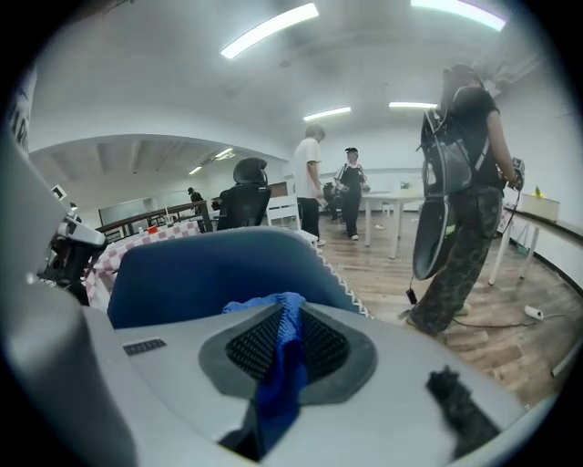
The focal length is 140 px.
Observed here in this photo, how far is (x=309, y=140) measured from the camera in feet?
4.644

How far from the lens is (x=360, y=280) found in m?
1.240

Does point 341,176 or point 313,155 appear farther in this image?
point 341,176

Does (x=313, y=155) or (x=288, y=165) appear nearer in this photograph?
(x=313, y=155)

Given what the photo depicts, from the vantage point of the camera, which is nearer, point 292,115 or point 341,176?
point 341,176

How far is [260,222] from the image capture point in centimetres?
121.0

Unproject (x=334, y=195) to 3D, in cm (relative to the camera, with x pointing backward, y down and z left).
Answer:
(-360.1, -106.8, -111.7)

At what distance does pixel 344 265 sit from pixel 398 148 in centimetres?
447.2

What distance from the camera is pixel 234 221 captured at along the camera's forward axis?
2.761 ft

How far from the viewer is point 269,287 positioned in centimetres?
13.5

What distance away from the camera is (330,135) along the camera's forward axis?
13.244 ft

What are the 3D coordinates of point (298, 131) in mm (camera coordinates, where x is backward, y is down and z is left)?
(-4267, -3712, -151)

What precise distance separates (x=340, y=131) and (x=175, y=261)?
5.388 m

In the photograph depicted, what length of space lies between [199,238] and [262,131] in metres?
4.445

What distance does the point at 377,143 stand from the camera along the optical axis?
3523mm

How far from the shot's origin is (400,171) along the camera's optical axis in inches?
138.82

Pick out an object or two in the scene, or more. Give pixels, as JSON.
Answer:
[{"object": "backpack", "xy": [460, 174]}, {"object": "cloth", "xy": [278, 384]}]

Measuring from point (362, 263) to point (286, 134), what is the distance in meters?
5.090
